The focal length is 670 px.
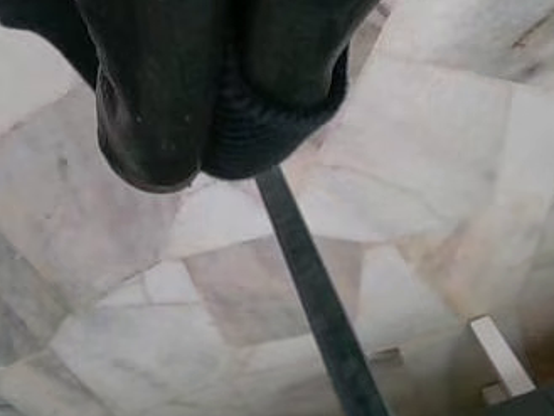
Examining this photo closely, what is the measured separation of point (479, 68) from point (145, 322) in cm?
61.8

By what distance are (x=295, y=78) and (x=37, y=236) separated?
0.905 metres

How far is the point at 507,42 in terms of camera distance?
90.3 cm

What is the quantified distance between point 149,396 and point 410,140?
635 mm

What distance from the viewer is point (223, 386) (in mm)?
1214

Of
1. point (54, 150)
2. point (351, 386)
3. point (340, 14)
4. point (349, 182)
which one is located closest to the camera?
point (340, 14)

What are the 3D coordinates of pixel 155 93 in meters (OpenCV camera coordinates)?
(-0.013, -0.012, 0.068)

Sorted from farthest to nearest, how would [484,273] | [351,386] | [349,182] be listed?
[484,273] > [349,182] > [351,386]

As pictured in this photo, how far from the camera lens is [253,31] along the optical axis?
0.064m

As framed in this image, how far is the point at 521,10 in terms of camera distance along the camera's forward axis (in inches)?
34.58

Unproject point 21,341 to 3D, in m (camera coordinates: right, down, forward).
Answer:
(-0.403, 0.210, 1.021)

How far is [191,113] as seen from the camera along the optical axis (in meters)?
0.072

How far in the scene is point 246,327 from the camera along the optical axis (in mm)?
1130

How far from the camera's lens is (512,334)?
131.8cm

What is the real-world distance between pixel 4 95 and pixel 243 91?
778mm

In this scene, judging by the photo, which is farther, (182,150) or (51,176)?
(51,176)

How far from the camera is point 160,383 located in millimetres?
1170

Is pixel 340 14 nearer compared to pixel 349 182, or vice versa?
pixel 340 14

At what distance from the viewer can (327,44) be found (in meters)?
0.065

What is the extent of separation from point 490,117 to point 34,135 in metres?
0.619

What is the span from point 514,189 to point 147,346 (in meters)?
0.629

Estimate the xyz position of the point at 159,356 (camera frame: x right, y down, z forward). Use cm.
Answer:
(-20.0, 25.0, 112.4)

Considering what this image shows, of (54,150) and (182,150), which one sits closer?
(182,150)
